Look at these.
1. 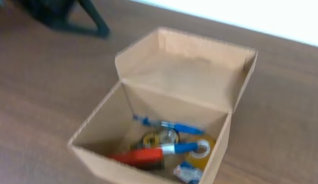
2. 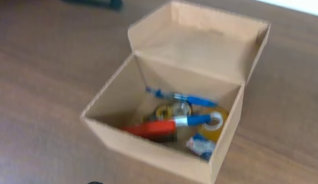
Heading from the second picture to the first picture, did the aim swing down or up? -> up
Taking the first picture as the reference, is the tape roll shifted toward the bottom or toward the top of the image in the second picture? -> toward the top
